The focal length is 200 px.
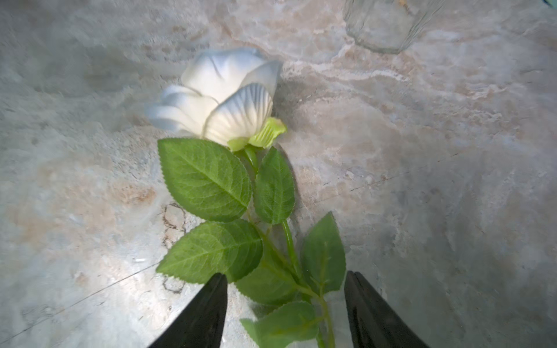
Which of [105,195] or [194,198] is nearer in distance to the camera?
[194,198]

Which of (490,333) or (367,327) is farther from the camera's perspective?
(490,333)

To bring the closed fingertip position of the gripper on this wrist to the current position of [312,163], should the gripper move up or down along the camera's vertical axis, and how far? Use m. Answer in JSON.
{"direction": "up", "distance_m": 0.057}

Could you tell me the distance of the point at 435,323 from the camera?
0.136 meters

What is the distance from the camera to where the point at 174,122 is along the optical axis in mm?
116

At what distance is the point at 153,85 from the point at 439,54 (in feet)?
0.858

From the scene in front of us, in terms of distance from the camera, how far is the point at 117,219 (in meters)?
0.140

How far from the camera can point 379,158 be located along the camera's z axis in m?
0.160

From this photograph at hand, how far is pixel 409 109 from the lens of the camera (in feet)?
0.559

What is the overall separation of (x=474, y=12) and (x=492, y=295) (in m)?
0.250

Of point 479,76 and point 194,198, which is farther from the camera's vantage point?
point 479,76

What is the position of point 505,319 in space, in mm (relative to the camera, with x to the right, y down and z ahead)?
(159, 98, 139)

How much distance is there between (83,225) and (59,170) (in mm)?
45

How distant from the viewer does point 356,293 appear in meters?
0.085

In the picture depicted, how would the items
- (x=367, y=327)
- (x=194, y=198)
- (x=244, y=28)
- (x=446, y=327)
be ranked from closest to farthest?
(x=367, y=327)
(x=194, y=198)
(x=446, y=327)
(x=244, y=28)

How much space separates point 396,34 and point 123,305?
300mm

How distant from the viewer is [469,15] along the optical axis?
0.658ft

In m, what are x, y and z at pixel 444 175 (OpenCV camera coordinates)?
(0.132, 0.002, 0.160)

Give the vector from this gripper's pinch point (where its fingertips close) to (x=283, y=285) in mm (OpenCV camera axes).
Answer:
(0, 15, 26)

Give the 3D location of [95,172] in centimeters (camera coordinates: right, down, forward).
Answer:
(-14.1, 0.0, 14.6)

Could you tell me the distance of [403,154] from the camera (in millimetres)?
162

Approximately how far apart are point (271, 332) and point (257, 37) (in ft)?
0.704

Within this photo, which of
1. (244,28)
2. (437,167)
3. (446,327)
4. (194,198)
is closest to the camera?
(194,198)

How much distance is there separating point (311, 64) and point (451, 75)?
131mm

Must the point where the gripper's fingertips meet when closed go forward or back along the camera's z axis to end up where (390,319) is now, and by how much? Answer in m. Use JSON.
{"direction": "back", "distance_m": 0.029}

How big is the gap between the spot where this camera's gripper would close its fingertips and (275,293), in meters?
0.031

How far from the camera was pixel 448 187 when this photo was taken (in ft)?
0.518
